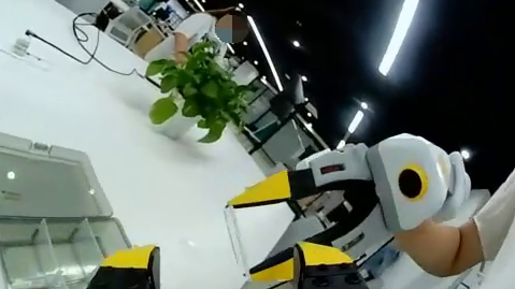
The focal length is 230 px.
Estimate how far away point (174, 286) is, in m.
0.299
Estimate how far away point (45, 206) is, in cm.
18.6
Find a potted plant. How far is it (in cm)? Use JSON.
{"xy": [203, 95], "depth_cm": 64.8}
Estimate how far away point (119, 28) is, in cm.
238.2
